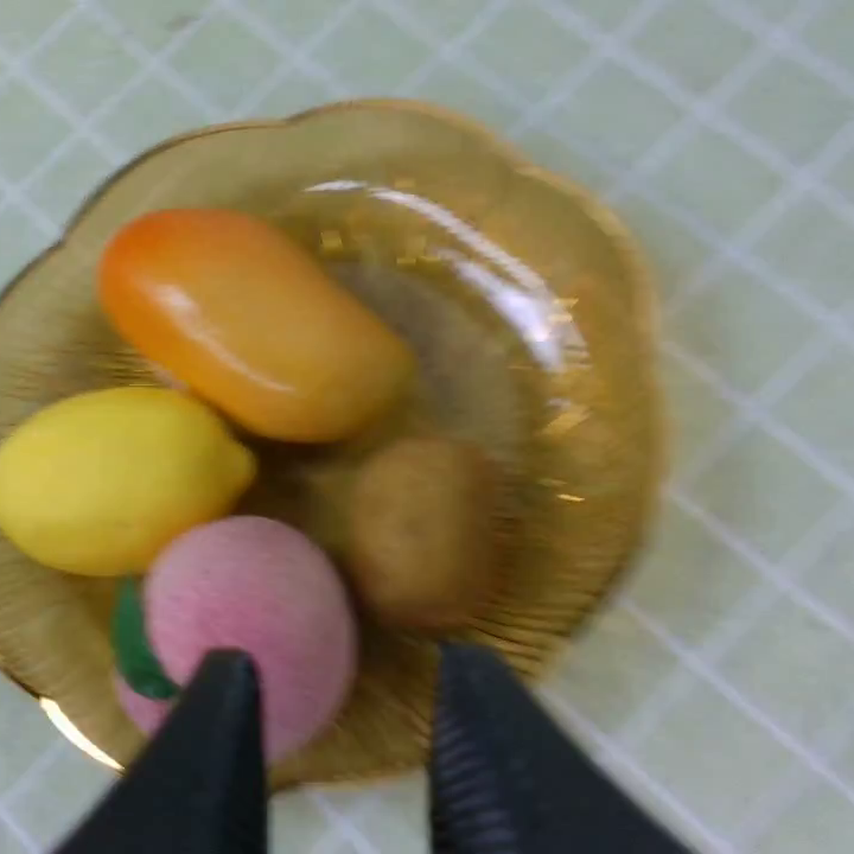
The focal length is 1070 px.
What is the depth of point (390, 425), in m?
0.336
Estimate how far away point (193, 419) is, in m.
0.312
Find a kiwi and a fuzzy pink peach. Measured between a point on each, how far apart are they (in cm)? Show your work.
Kiwi: pixel (425, 484), depth: about 31.4 cm
Fuzzy pink peach: pixel (246, 594), depth: about 27.2 cm
Gap in the image plane: about 5.7 cm
Depth gap = 31.4 - 27.2 = 4.2 cm
Total distance = sqrt(gap in the image plane^2 + depth gap^2) = sqrt(5.7^2 + 4.2^2) = 7.1 cm
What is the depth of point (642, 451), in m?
0.318
